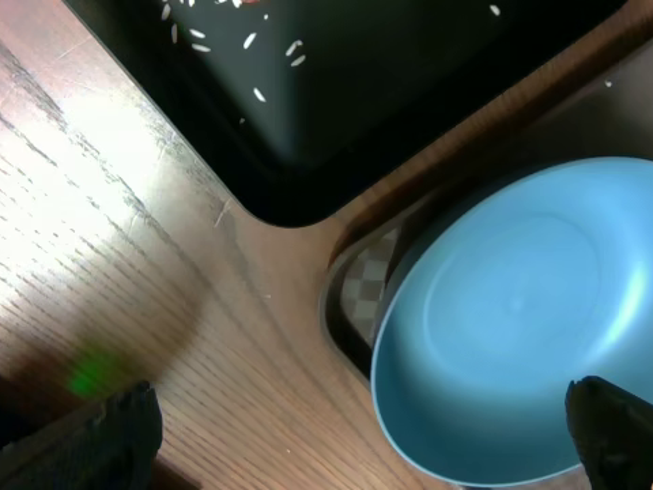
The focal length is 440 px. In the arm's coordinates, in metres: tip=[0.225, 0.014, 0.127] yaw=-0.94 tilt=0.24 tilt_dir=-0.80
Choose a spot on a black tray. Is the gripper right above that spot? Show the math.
Black tray: pixel (301, 150)
Where the gripper would land: (303, 231)
Gap right in the picture ≈ 0.004 m
Gap up in the picture ≈ 0.026 m
Picture right, in the arm's axes = (cos(yaw), sin(yaw)) = (cos(-0.94), sin(-0.94)) = (0.590, -0.808)
Picture up, in the arm's axes = (-sin(yaw), cos(yaw)) = (0.808, 0.590)
Move = gap right · picture right + gap up · picture up = 0.004 · (0.590, -0.808) + 0.026 · (0.808, 0.590) = (0.023, 0.012) m
Target = tip + move = (0.225, 0.014) + (0.023, 0.012) = (0.248, 0.026) m
Distance to move = √(0.023² + 0.012²) = 0.026 m
Lined up (within 0.02 m)? 0.026 ≥ 0.02, so no
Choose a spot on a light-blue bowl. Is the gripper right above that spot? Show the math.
Light-blue bowl: pixel (565, 287)
Where the gripper would land: (303, 231)
Gap right in the picture ≈ 0.161 m
Gap up in the picture ≈ -0.063 m
Picture right, in the arm's axes = (cos(yaw), sin(yaw)) = (cos(-0.94), sin(-0.94)) = (0.590, -0.808)
Picture up, in the arm's axes = (-sin(yaw), cos(yaw)) = (0.808, 0.590)
Move = gap right · picture right + gap up · picture up = 0.161 · (0.590, -0.808) + (-0.063) · (0.808, 0.590) = (0.044, -0.167) m
Target = tip + move = (0.225, 0.014) + (0.044, -0.167) = (0.269, -0.153) m
Distance to move = √(0.044² + (-0.167)²) = 0.173 m
Lined up (within 0.02 m)? 0.173 ≥ 0.02, so no
